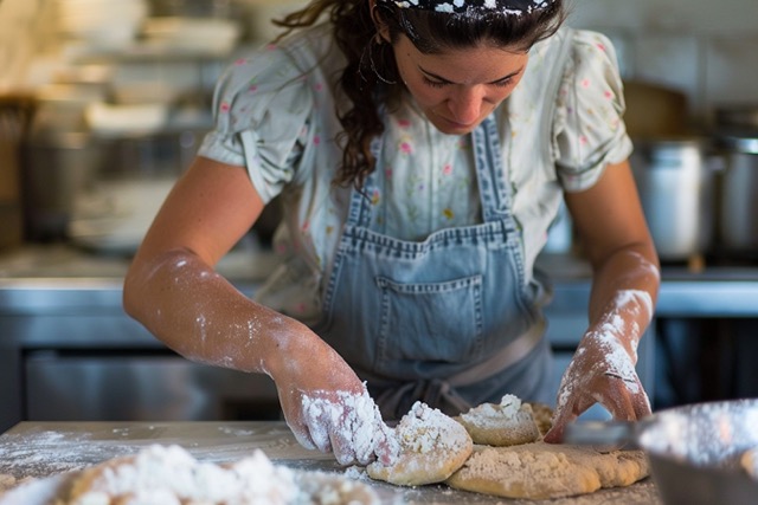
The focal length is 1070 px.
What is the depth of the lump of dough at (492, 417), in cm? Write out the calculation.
Edges: (455, 419), (535, 419)
Real size ≈ 11.2 cm
Size in the image = 535 - 455 = 80 px
Depth = focal length * real size / size in the image = 1070 * 11.2 / 80 = 149.8 cm
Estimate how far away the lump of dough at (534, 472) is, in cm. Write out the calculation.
Edges: (452, 474), (648, 473)
Real size ≈ 24.3 cm
Size in the image = sqrt((648 - 452)^2 + (474 - 473)^2) = 196 px
Depth = focal length * real size / size in the image = 1070 * 24.3 / 196 = 132.7 cm
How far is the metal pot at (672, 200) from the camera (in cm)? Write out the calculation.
Edges: (656, 140), (687, 260)
Real size ≈ 33.2 cm
Size in the image = sqrt((687 - 656)^2 + (260 - 140)^2) = 124 px
Depth = focal length * real size / size in the image = 1070 * 33.2 / 124 = 286.5 cm
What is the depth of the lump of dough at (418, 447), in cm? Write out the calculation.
Edges: (440, 410), (388, 483)
Real size ≈ 11.3 cm
Size in the image = sqrt((440 - 388)^2 + (483 - 410)^2) = 90 px
Depth = focal length * real size / size in the image = 1070 * 11.3 / 90 = 134.3 cm
